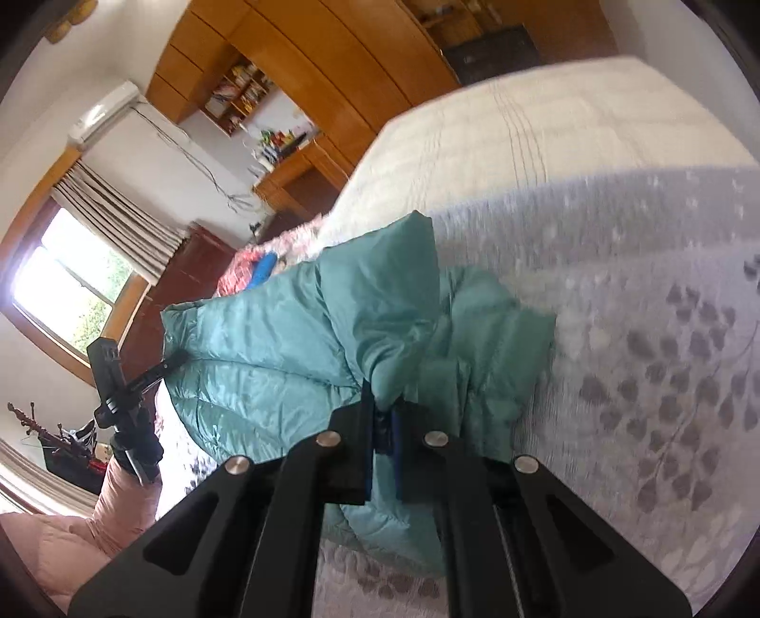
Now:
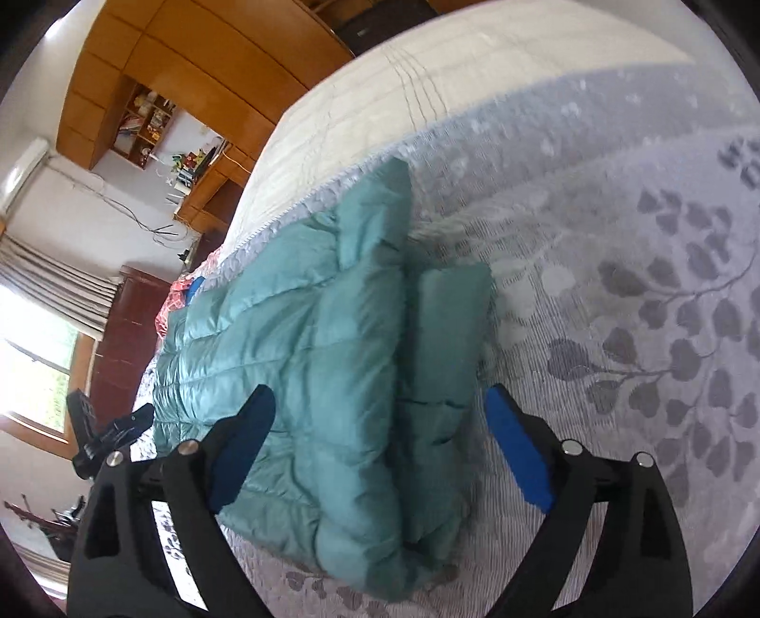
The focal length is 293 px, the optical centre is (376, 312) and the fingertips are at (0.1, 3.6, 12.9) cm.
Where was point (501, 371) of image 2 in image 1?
[550, 389]
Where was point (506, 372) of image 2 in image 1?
[552, 390]
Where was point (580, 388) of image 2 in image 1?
[597, 411]
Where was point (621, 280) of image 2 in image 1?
[640, 347]
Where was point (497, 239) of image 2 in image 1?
[565, 298]
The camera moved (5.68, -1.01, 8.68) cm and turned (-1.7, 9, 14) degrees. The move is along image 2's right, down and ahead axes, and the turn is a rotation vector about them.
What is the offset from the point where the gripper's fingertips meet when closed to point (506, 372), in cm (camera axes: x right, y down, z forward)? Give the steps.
In image 1: (552, 390)
Lens distortion: too large to triangulate
Depth ≈ 17.7 cm
Right of the camera ≈ 8.6 cm
Down from the camera ≈ 4.0 cm
Offset = (right, down, depth) - fingertips = (8.6, 4.0, 17.7) - (0.1, 3.6, 12.9) = (8.5, 0.4, 4.8) cm
Between the fingers? no
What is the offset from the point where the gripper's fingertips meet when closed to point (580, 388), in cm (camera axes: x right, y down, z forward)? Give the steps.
In image 1: (597, 411)
Lens distortion: significant, but it mostly cancels in the depth
With the camera's turn undone = (597, 411) rotated by (1.7, -9, -14) degrees = (545, 347)
Parallax in y = 347 - 388 = -41 px
Pixels from centre = 347 - 312 = 35 px
Depth = (focal length × move down - pixels from centre × move ahead) / parallax = (293 × (-1.01) - 35 × 8.68) / (-41) = (-295.93 - 303.8) / (-41) = -599.73 / (-41) = 14.6 cm
Right of the camera ≈ 12.8 cm
Down from the camera ≈ 4.8 cm
Offset = (right, down, depth) - fingertips = (12.8, 4.8, 14.6) - (0.1, 3.6, 12.9) = (12.7, 1.2, 1.7) cm
Between the fingers? no
